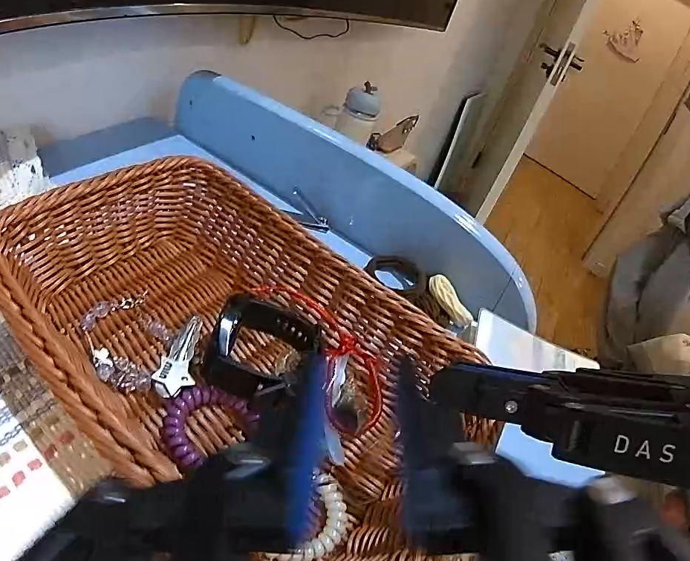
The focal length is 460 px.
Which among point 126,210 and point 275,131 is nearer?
point 126,210

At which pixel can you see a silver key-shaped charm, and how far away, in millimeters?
(175, 368), 231 millimeters

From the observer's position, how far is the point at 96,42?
0.352 meters

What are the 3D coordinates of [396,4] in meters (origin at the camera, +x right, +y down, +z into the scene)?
(0.075, -0.417, 0.597)

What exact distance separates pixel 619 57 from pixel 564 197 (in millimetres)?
1247

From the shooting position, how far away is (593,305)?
6.890 feet

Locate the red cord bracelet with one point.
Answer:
(353, 345)

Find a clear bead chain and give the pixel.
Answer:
[119,342]

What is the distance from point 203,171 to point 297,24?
0.408 meters

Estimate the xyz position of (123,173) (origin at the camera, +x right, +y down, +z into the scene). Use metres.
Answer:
(-0.153, -0.071, 0.282)

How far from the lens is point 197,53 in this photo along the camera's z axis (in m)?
0.480

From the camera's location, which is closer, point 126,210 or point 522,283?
point 126,210

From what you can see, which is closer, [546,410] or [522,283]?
[546,410]

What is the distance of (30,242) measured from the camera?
230 millimetres

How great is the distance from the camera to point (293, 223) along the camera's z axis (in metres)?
0.311

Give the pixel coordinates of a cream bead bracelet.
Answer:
(327, 527)

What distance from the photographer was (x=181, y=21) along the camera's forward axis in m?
0.426

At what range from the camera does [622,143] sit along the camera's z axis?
9.976 ft

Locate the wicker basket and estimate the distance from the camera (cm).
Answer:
(86, 230), 26.9 cm

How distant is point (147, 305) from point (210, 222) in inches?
3.34

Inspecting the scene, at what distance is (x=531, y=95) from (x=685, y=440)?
170.9cm

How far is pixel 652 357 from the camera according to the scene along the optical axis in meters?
1.035
